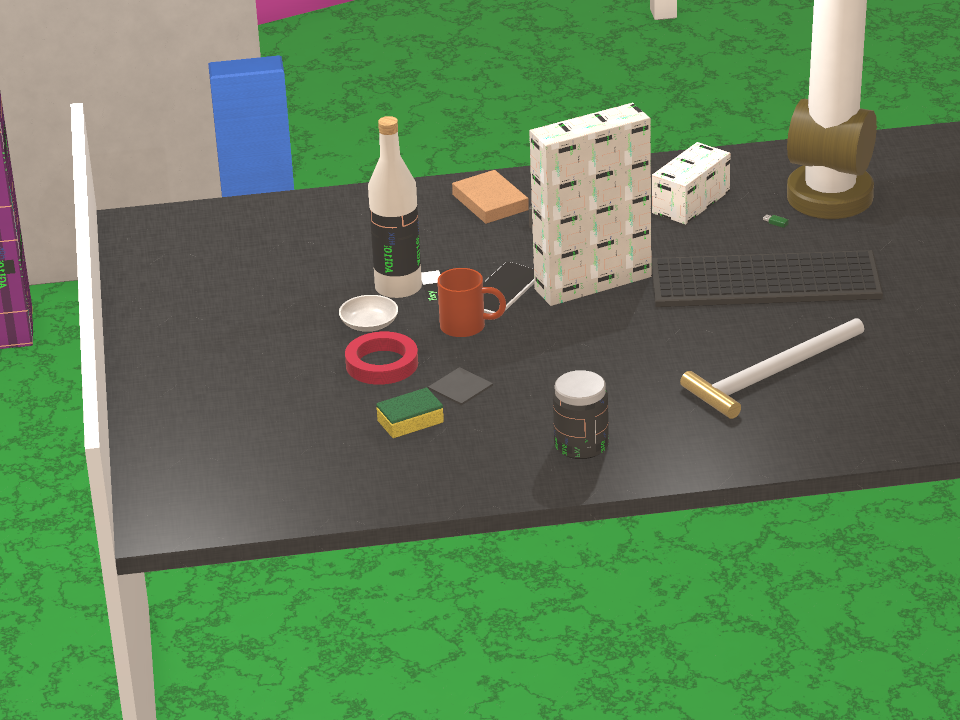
Report the point-to-point distance between the box located at (490, 196) and the hammer located at (765, 369). Give it in centimeters. Leave out the unit.
68
Tell me how far into the scene the box located at (490, 196) sits, measured from the camera. Give it in centimeters. Leave out the unit.
478
depth of the bottle located at (394, 219)
Give it in centimeters. Leave out the unit.
449
How far does the spot at pixel (868, 285) lie from the point of view of this shot, in centimeters? Leave out the unit.
452
How far does the spot at pixel (618, 233) lie from the point of view of this shot, in centimeters? Leave out the unit.
452
The spot at pixel (741, 138) further away than the spot at pixel (597, 398)? Answer yes or no.
Yes.
